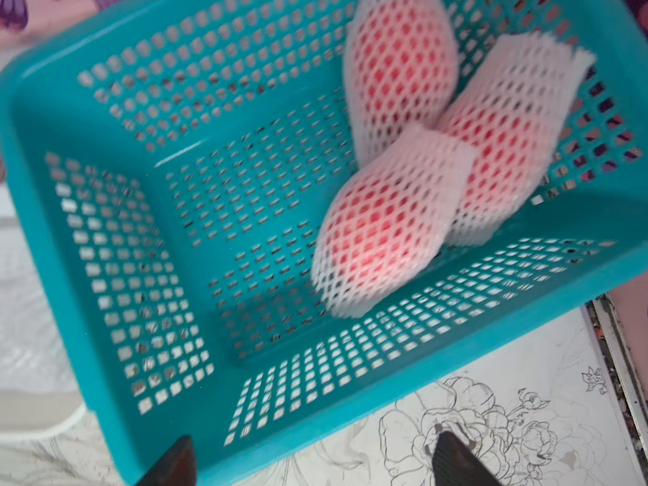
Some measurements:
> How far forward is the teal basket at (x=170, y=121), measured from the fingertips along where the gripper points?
Approximately 221 millimeters.
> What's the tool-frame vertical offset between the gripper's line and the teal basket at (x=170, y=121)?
Up 70 millimeters.
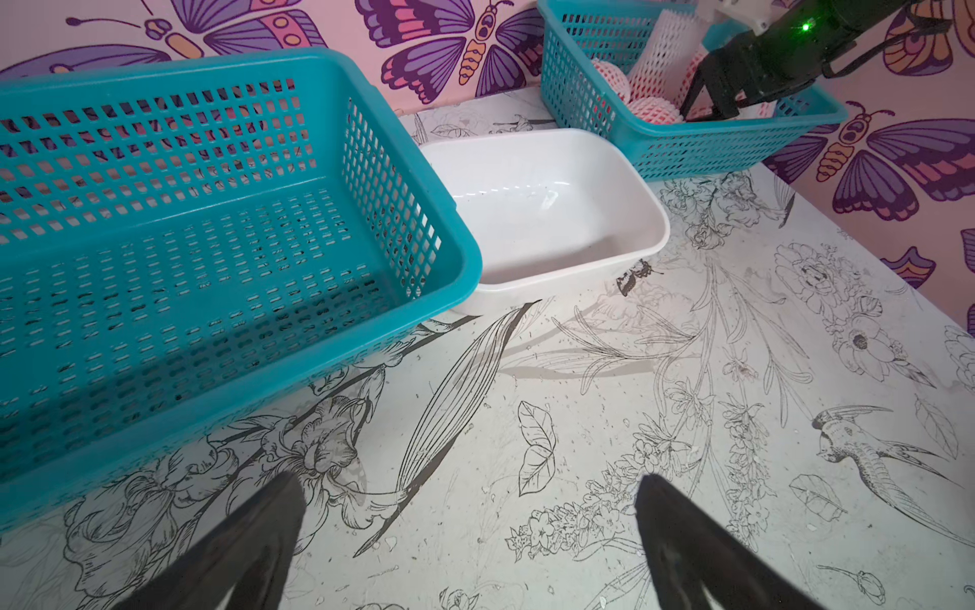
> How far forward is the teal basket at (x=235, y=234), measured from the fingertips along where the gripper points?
Approximately 242 millimeters.
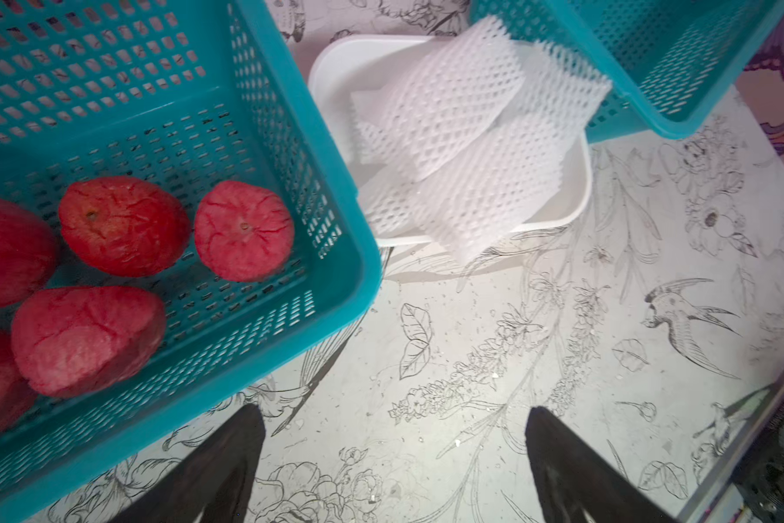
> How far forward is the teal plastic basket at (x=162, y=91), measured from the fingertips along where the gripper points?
Approximately 219 millimeters.
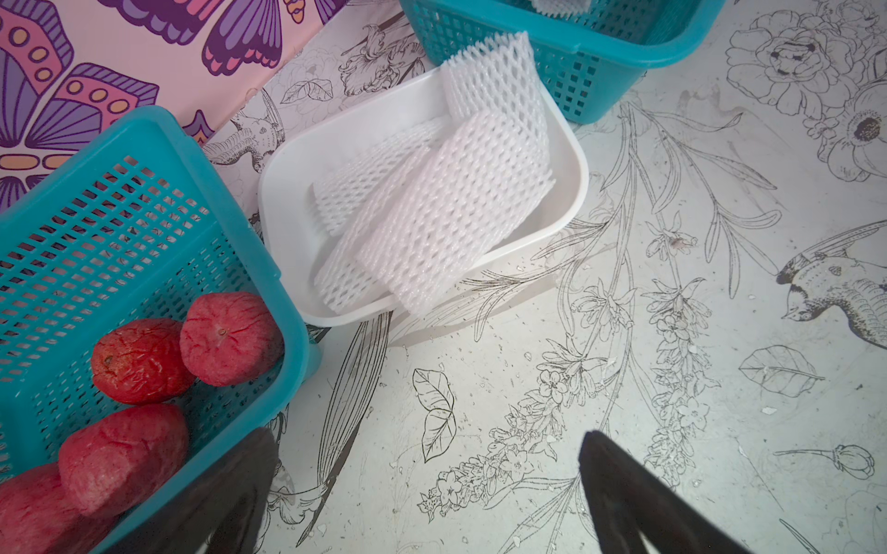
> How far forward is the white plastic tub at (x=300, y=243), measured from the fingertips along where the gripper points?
Approximately 203 millimeters.
